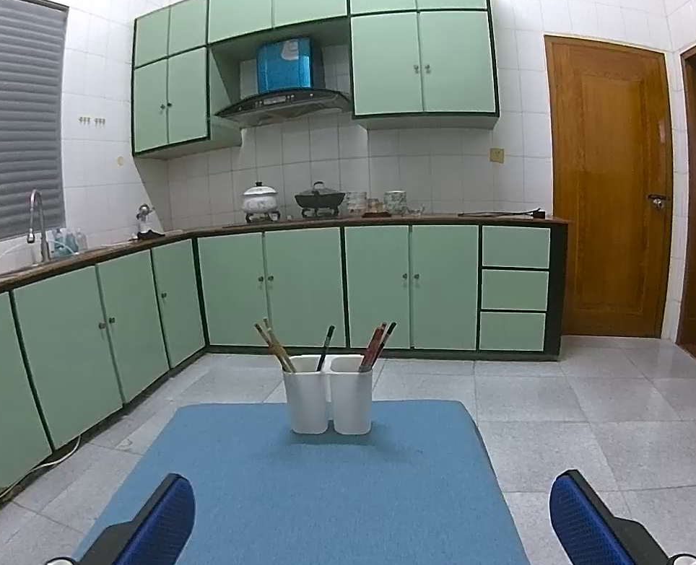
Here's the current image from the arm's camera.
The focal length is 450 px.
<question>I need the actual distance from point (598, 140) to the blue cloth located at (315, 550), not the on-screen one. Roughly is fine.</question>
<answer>About 293 cm.</answer>
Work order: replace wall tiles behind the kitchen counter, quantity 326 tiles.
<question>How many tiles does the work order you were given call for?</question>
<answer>The work order calls for 326 tiles.</answer>
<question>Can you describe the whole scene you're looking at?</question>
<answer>I'm looking at a kitchen with cupboards along two walls, a range hood and two pots on the counter. In front of me is a covered surface with two containers holding thin sticks. There is a window blind on the left, a door on the right and a tiled floor.</answer>
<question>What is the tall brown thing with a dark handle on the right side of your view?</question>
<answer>A wooden door</answer>
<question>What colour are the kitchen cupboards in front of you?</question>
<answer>The cupboards are light green with dark edges.</answer>
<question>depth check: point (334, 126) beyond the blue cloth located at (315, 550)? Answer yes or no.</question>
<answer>Yes.</answer>
